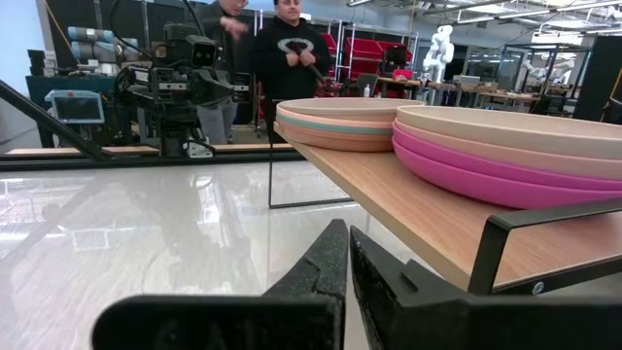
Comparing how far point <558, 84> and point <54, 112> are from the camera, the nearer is point <54, 112>.
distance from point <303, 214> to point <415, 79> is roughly 369 centimetres
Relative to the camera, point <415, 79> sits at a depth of 376 centimetres.
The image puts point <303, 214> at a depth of 52 centimetres.
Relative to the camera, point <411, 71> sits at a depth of 398 centimetres.
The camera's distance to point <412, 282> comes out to 6 centimetres.
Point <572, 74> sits 469 centimetres from the camera.
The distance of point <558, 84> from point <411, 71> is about 267 centimetres.
